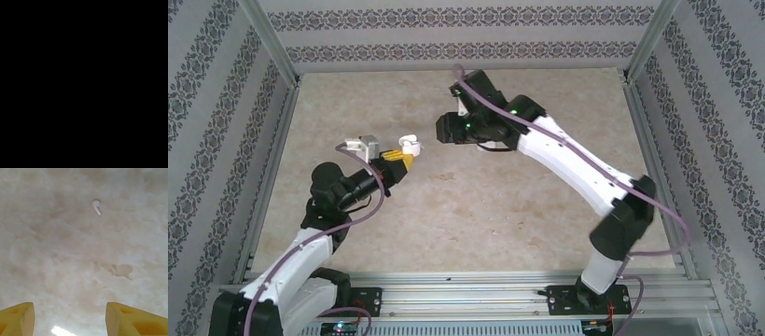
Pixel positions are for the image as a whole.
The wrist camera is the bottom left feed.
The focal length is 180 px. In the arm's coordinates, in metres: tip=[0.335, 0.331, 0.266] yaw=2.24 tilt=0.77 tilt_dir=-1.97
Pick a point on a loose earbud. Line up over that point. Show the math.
Loose earbud: at (96, 207)
Going straight down, the gripper lands at: (128, 289)
Offset right in the image ≈ -0.051 m
Offset up in the image ≈ 0.166 m
Image right, in the arm's axes = (cos(yaw), sin(yaw)) = (cos(2.24), sin(2.24)) = (-0.620, 0.784)
Image up, in the arm's axes = (-sin(yaw), cos(yaw)) = (-0.784, -0.620)
Move = offset right × image right + offset up × image up = -0.051 × (-0.620, 0.784) + 0.166 × (-0.784, -0.620) = (-0.099, -0.143) m
Target = tip + move = (0.335, 0.331) + (-0.099, -0.143) = (0.236, 0.188) m
Distance to move = √((-0.099)² + (-0.143)²) = 0.174 m
Lined up before moving (within 0.02 m)? 0.174 ≥ 0.02, so no
